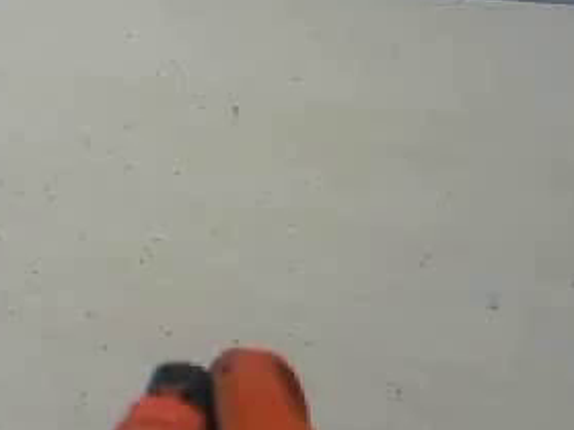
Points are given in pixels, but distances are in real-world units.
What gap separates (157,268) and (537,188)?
19.0cm

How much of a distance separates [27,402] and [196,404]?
10.63 inches

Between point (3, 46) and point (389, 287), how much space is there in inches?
11.38

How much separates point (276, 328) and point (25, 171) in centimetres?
15.6

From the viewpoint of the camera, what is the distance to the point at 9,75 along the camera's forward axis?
550 millimetres

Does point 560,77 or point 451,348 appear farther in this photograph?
point 560,77

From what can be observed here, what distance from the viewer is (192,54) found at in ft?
1.914

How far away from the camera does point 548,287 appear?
0.433 meters

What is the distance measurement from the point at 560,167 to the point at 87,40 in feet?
0.905

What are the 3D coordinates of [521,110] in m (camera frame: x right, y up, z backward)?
(0.125, 0.056, -0.553)

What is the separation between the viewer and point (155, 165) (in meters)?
0.485

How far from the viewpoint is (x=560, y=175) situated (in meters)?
0.503

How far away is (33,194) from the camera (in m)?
0.460

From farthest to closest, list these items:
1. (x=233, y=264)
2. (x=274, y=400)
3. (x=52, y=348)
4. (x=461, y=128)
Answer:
1. (x=461, y=128)
2. (x=233, y=264)
3. (x=52, y=348)
4. (x=274, y=400)

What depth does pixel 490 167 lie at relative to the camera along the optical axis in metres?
0.504

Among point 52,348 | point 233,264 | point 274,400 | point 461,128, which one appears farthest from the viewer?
point 461,128

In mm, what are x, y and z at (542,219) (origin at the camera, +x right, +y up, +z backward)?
(115, -1, -473)

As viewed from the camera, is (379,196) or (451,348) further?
(379,196)

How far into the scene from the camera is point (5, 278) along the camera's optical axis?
1.348 ft

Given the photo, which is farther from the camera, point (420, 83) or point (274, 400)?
point (420, 83)

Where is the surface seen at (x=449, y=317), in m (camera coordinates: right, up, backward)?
(0.064, -0.040, -0.412)

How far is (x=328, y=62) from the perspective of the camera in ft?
1.924
